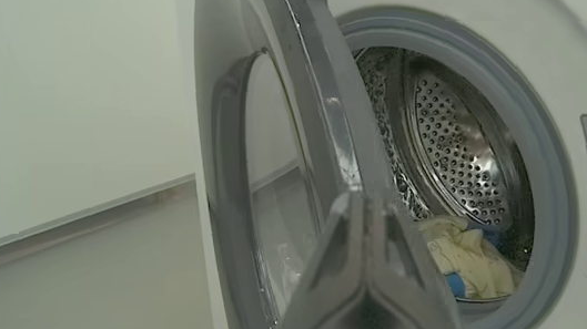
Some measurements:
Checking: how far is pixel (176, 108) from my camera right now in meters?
Estimated at 1.39 metres.
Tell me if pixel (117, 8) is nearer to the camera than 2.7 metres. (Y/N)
Y
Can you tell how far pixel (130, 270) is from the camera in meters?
Approximately 1.30 metres.
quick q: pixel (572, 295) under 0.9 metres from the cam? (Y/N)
Y
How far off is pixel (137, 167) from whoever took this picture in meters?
Estimated at 1.39 metres.
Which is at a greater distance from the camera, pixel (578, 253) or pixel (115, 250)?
Pixel (115, 250), by depth.
